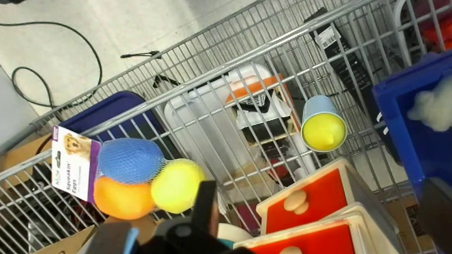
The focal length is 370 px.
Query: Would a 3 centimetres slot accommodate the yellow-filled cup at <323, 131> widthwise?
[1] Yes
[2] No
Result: 2
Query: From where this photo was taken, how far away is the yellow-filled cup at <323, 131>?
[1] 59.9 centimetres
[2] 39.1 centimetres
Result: 2
